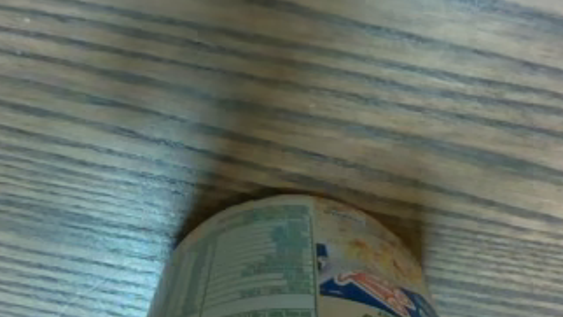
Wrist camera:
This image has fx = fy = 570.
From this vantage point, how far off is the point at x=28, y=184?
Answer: 132 mm.
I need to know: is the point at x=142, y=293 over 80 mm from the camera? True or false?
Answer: True.
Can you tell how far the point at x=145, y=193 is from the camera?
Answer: 133 mm.
